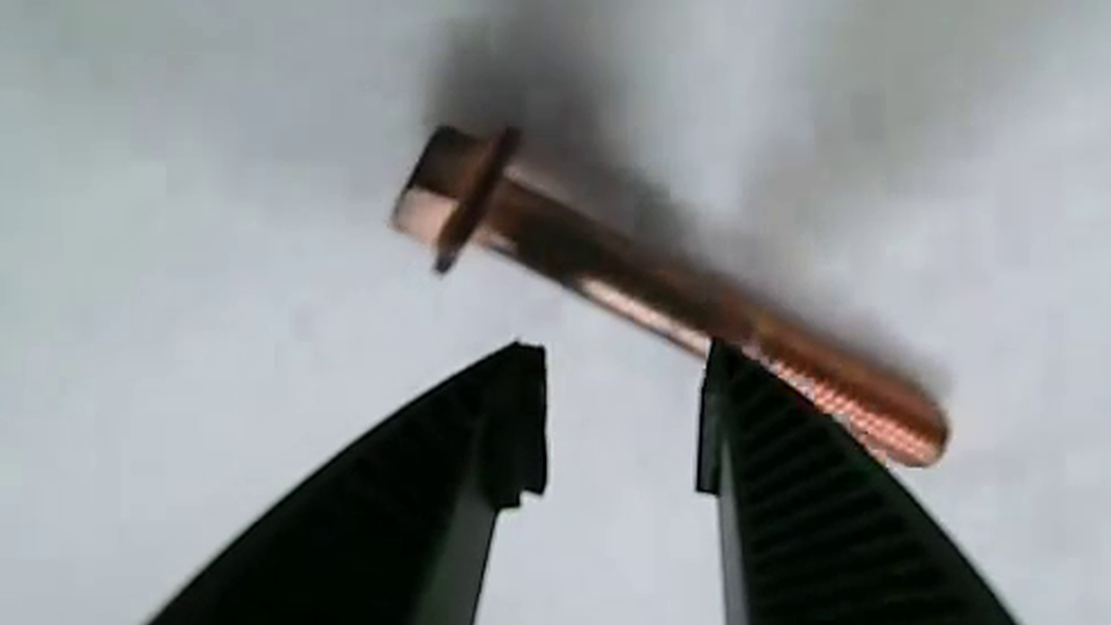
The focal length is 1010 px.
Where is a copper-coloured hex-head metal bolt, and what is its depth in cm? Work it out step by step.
Location: (459, 198)
Opposite edges: (411, 173), (908, 380)
Size in pixels = sqrt((908 - 411)**2 + (380 - 173)**2) = 538 px
True size ~ 7.2 cm
Distance = focal length * true size / size in pixels = 1010 * 7.2 / 538 = 13.5 cm
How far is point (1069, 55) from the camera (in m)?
0.113
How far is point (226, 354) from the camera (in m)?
0.166
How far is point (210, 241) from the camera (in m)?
0.155
